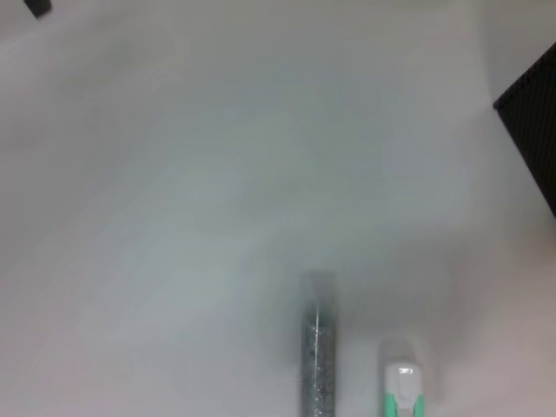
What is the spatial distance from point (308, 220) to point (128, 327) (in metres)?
0.091

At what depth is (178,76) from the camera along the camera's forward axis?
24.9 centimetres

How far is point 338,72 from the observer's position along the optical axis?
0.248 meters

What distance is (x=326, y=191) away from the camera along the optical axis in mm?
236

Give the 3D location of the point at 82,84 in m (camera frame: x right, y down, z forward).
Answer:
(-0.094, -0.059, 0.249)

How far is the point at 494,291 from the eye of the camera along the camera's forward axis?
0.226m

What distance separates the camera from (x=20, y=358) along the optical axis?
22.7cm

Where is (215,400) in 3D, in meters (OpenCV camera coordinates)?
(-0.028, 0.080, 0.222)

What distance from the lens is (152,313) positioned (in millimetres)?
229

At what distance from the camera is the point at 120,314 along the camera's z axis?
0.751 feet

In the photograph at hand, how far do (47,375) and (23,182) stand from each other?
0.283 feet

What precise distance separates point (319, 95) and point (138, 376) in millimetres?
148

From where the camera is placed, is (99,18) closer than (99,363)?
No

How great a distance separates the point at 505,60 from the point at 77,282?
0.218 m

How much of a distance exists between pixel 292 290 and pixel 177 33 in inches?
5.30

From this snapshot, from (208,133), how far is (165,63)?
0.041 metres

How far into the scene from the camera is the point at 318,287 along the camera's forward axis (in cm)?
22.8

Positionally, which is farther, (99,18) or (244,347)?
(99,18)

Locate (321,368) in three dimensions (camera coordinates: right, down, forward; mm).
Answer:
(15, 65, 215)

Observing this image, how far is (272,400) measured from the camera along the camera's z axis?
8.70 inches
